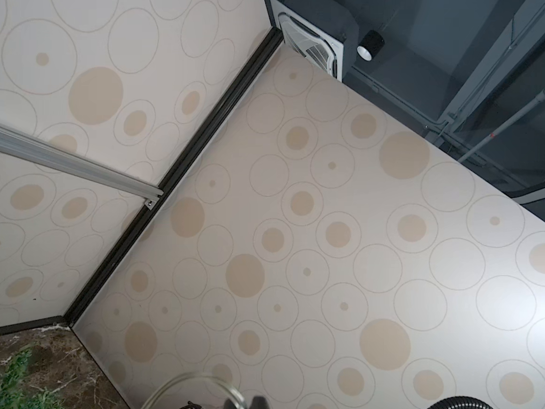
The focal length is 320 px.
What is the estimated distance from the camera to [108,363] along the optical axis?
0.842 meters

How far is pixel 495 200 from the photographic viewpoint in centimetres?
71.7

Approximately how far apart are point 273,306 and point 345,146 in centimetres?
40.5

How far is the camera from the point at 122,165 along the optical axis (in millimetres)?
716

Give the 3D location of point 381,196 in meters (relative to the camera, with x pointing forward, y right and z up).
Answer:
(0.764, 0.247, 0.013)

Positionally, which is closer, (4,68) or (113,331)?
(4,68)

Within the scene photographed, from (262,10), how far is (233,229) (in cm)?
50.2

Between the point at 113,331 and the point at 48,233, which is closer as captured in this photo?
the point at 48,233

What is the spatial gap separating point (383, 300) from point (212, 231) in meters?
0.449

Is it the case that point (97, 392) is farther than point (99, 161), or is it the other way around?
point (97, 392)

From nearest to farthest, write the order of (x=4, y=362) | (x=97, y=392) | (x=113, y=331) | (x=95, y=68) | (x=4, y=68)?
(x=4, y=68)
(x=95, y=68)
(x=4, y=362)
(x=97, y=392)
(x=113, y=331)

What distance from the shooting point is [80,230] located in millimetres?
728

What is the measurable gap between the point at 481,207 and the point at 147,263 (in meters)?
0.826

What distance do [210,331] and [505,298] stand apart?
66.2 centimetres

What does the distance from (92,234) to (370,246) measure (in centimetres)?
68.5

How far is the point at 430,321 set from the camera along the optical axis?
0.702 m

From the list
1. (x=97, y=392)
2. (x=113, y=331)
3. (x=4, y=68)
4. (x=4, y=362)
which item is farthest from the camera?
(x=113, y=331)

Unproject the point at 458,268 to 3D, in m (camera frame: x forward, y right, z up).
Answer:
(0.708, 0.393, -0.132)

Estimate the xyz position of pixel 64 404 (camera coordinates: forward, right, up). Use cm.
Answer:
(62.3, -45.6, -41.0)

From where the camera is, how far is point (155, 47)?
1.999 ft

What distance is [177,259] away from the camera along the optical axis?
84.8cm

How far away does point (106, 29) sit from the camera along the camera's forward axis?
510 mm

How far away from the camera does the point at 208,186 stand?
863 millimetres
